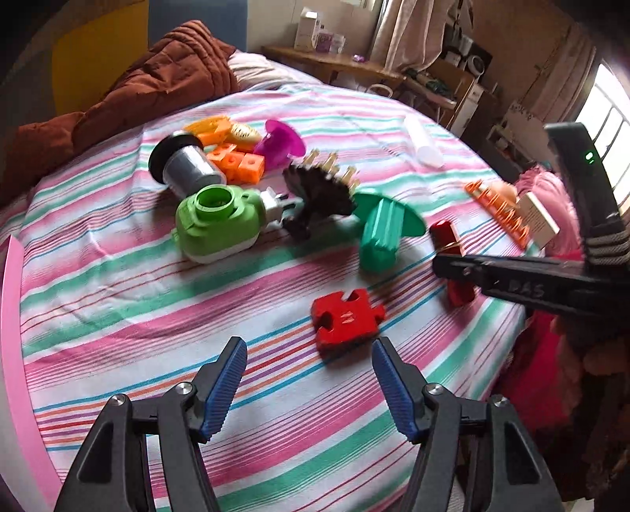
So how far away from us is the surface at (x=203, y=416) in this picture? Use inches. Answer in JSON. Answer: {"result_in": 2.5}
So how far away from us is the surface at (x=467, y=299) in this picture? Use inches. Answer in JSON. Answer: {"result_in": 6.4}
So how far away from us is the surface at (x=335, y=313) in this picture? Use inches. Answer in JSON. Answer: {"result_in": 5.7}
